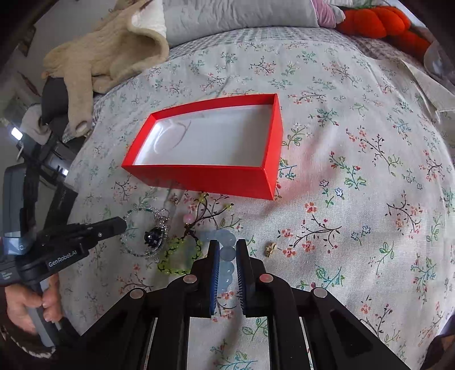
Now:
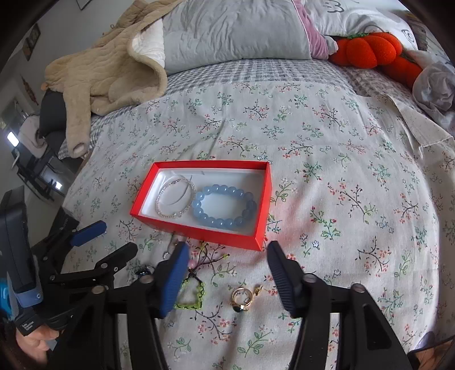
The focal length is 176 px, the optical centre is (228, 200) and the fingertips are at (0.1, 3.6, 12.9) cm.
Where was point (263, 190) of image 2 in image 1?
[271, 123]
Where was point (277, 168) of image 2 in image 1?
[288, 114]
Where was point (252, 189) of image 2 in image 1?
[258, 125]
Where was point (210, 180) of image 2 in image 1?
[211, 122]
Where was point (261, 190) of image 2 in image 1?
[269, 124]
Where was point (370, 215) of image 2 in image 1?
[395, 167]
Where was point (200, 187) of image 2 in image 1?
[200, 130]
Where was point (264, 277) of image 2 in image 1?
[278, 233]
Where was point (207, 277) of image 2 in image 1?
[208, 234]
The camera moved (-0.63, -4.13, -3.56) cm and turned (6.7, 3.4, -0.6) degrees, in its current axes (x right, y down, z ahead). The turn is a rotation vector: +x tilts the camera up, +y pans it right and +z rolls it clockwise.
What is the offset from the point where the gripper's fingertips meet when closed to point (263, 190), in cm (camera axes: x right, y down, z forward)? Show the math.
Match in image 1: (271, 123)
Lens distortion: too large to triangulate
Estimated depth ≈ 17.8 cm
Right of the camera = (x - centre x) * depth / focal length = (263 - 228) * 17.8 / 176 = 3.5 cm
Down from the camera = (y - centre y) * depth / focal length = (190 - 200) * 17.8 / 176 = -1.0 cm
Offset = (right, down, depth) - fingertips = (3.5, -1.0, 17.8) - (0.1, 3.6, 12.9) = (3.4, -4.6, 4.9) cm
Between the fingers? no
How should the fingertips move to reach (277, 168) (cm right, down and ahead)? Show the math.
Match in image 1: (288, 114)
Lens distortion: too large to triangulate
Estimated depth ≈ 25.4 cm
Right of the camera ≈ 7.4 cm
Down from the camera ≈ -4.7 cm
Offset = (right, down, depth) - fingertips = (7.4, -4.7, 25.4) - (0.1, 3.6, 12.9) = (7.3, -8.3, 12.5) cm
Between the fingers? no
